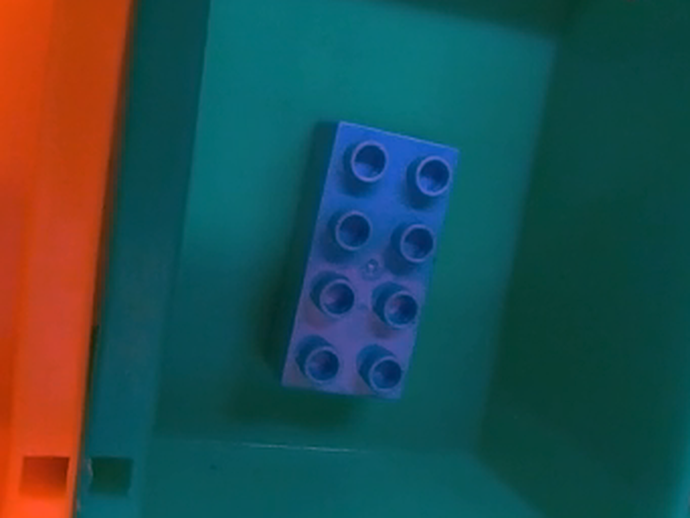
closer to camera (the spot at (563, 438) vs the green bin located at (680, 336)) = green bin located at (680, 336)
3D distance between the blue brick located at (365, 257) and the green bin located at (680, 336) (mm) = 70
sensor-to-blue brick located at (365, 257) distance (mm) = 188
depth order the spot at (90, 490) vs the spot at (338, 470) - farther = spot at (338, 470)
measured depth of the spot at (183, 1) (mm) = 112
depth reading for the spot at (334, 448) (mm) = 214
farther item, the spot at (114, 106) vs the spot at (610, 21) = spot at (610, 21)
